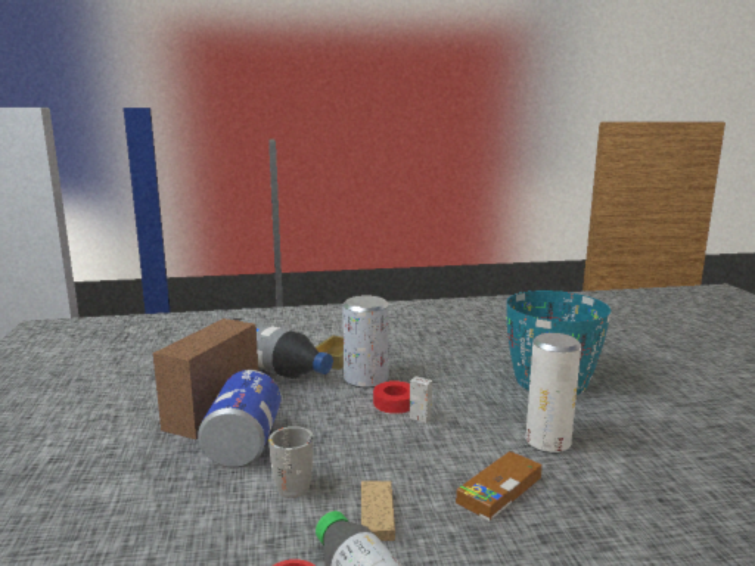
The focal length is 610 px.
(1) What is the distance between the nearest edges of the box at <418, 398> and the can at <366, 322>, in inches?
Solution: 3.7 in.
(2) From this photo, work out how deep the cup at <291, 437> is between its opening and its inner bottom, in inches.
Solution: 2.1 in.
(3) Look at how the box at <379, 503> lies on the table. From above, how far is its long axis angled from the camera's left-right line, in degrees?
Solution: 89 deg.
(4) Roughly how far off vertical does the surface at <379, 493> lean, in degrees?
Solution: 90 deg.
